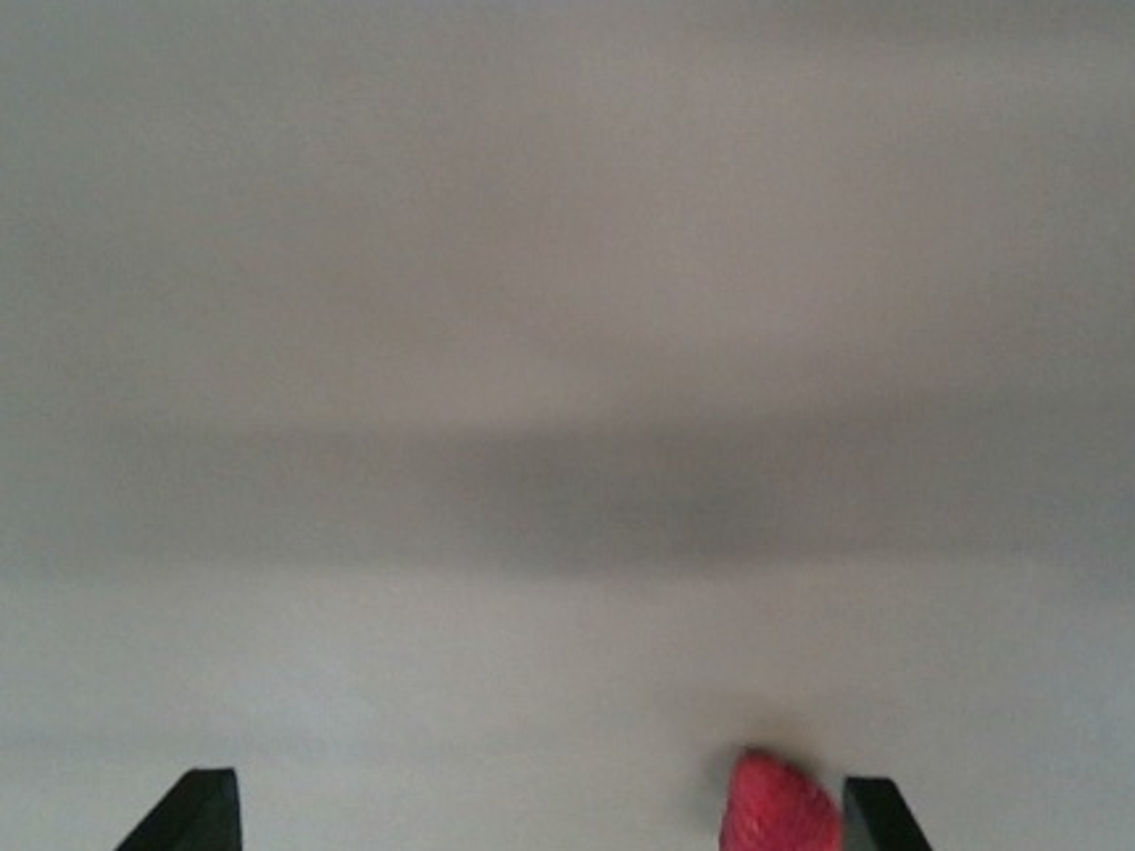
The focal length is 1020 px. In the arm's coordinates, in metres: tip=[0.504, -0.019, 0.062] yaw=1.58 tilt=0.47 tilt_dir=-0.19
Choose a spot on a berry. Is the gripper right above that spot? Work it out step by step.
Berry: at (780, 831)
Spot straight below the gripper: (594, 529)
Offset right in the image ~ 0.045 m
Offset up in the image ~ -0.078 m
Image right, in the arm's axes = (cos(yaw), sin(yaw)) = (cos(1.58), sin(1.58)) = (-0.009, 1.000)
Image up, in the arm's axes = (-sin(yaw), cos(yaw)) = (-1.000, -0.009)
Move = offset right * image right + offset up * image up = 0.045 * (-0.009, 1.000) + (-0.078) * (-1.000, -0.009) = (0.078, 0.046) m
Target = tip + move = (0.504, -0.019) + (0.078, 0.046) = (0.582, 0.027) m
Distance to move = sqrt(0.078**2 + 0.046**2) = 0.091 m
Lined up (within 0.02 m)? 0.091 >= 0.02, so no
